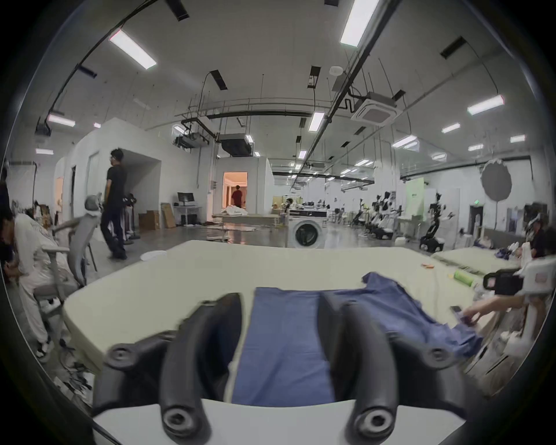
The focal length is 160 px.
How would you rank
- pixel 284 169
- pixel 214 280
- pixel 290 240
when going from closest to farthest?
pixel 214 280 < pixel 290 240 < pixel 284 169

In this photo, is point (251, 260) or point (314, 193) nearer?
point (251, 260)

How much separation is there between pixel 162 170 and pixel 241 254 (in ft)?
18.131

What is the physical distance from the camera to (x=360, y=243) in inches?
167.91

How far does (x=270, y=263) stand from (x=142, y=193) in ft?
20.172

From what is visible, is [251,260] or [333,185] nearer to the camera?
[251,260]

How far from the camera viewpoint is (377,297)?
518 millimetres

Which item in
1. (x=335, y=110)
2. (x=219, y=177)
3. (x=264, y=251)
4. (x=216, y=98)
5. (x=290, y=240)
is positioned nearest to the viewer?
(x=264, y=251)

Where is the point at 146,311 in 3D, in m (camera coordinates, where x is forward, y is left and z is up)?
(0.347, 0.403, -0.271)

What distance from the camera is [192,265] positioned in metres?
0.781

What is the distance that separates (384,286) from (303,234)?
78.13 inches

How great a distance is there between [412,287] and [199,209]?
7286 millimetres

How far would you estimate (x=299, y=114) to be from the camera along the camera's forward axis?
4.359m

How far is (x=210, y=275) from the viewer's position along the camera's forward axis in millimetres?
697

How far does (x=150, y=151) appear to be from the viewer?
3831 mm

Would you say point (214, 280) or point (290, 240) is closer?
point (214, 280)

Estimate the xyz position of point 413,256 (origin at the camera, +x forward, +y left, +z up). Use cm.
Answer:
(102.8, -109.6, -27.2)

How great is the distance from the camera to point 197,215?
6508 millimetres

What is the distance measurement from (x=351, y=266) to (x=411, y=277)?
37.0 cm

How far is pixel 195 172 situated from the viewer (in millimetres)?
6444

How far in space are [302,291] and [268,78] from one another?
254.65 inches

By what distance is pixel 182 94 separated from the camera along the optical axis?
14.730 ft

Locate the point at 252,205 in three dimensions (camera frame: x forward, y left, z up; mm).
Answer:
(7354, 1173, 773)
